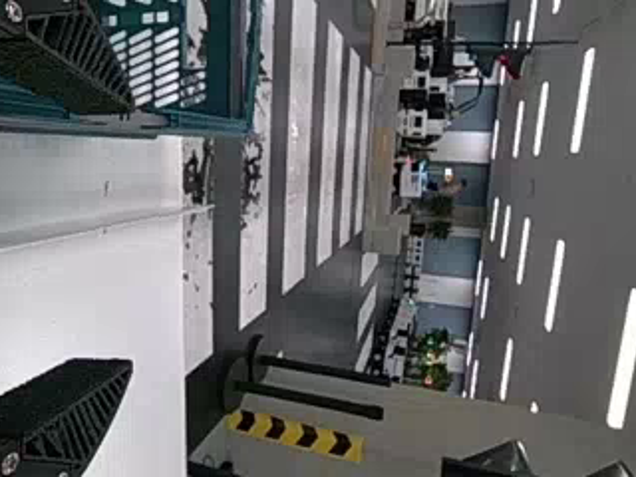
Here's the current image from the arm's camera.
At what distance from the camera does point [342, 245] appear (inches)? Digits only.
204.9
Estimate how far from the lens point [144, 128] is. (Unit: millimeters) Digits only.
258
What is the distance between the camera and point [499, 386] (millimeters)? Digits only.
8640
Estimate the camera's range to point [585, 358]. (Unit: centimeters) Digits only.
462.0
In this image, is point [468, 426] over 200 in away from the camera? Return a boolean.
False
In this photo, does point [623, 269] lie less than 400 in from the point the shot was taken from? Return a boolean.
True
